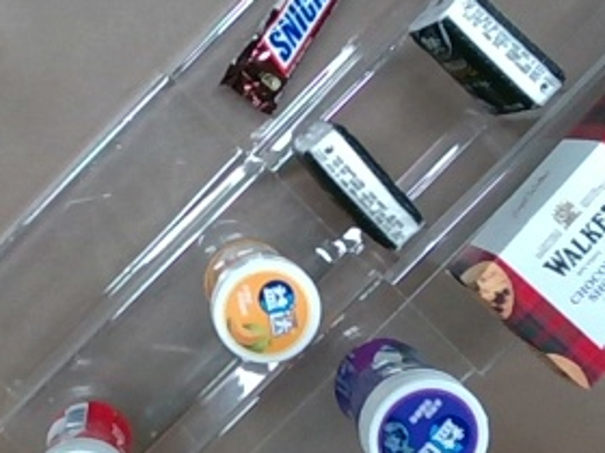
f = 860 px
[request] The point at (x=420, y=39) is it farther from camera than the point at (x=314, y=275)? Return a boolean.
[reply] false
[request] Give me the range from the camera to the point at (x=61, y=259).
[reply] 54.9 cm
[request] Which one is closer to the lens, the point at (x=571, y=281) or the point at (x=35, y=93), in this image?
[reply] the point at (x=571, y=281)
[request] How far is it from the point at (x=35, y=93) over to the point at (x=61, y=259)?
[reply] 11.0 cm
